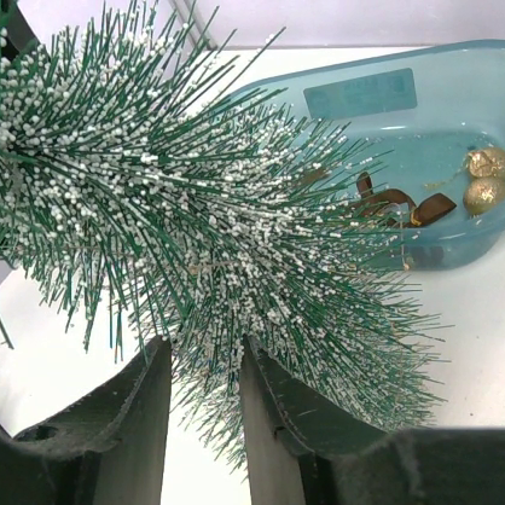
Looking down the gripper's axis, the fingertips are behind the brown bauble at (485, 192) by 25.7 cm.
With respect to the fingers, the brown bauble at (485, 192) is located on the right.
